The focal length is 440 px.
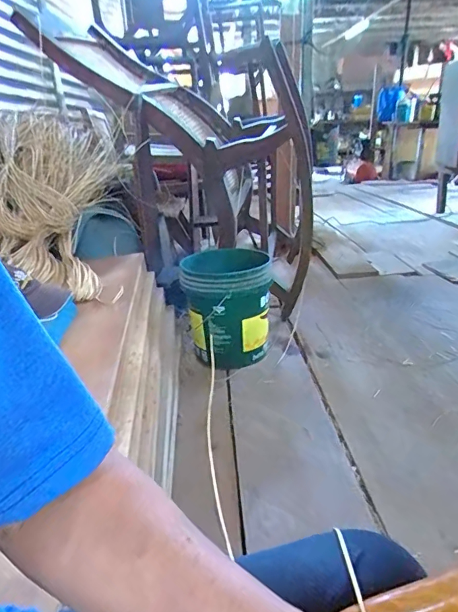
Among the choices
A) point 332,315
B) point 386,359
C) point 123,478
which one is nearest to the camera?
point 123,478

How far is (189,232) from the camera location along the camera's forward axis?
94.57 inches

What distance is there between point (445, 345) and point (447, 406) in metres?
0.34

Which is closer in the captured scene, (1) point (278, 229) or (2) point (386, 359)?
(2) point (386, 359)

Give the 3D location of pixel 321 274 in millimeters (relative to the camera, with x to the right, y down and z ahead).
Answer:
(479, -162, 2286)

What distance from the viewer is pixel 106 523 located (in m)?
0.26

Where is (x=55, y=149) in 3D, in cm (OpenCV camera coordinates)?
(-64.2, -57.9, 163.4)

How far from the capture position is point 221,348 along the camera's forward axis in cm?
139.2

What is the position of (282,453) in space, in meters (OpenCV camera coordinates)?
(0.130, 0.354, 1.067)

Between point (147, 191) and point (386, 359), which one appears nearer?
point (386, 359)

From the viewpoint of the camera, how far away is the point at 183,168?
7.192 ft

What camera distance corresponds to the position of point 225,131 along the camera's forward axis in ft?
6.42

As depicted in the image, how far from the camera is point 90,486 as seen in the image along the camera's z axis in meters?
0.27

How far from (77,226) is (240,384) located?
69.8 centimetres

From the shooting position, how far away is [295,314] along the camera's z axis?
1.69 metres

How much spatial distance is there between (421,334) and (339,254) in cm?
113.5

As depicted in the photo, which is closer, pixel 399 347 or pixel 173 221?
pixel 399 347

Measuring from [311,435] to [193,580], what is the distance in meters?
0.91

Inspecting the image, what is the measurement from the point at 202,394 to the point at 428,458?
2.391 ft

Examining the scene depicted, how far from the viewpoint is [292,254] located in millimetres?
2305

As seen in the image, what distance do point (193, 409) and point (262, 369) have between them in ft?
0.90

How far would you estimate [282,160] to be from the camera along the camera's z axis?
6.462ft

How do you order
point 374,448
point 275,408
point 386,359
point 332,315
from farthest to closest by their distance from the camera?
point 332,315 → point 386,359 → point 275,408 → point 374,448
